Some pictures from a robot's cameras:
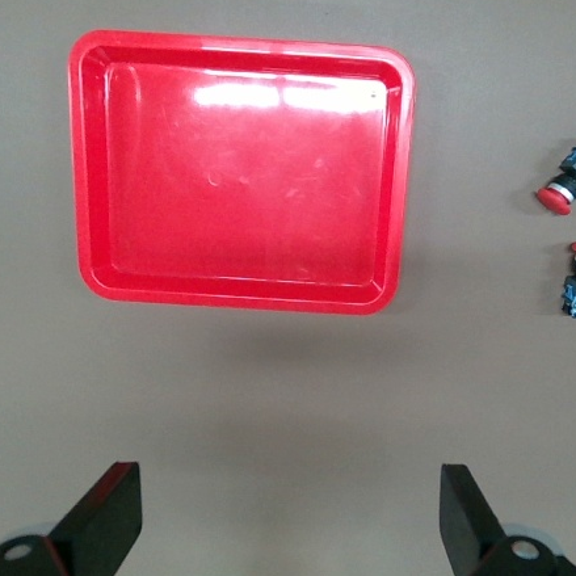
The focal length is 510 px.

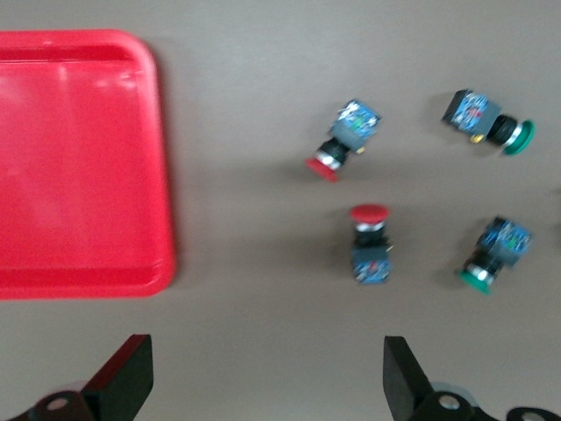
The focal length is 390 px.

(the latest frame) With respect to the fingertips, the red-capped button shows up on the right side of the frame.
